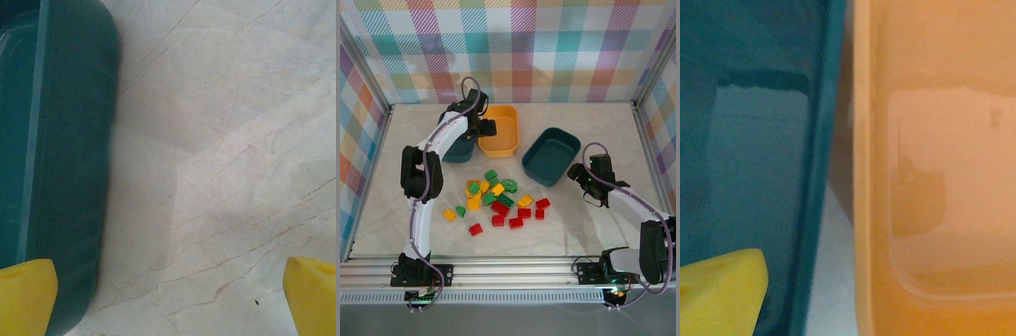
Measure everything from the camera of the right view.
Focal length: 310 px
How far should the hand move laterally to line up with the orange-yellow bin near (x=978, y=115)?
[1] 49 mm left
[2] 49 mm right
2
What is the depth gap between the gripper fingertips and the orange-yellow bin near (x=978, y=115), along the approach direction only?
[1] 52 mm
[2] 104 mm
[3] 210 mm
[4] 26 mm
2
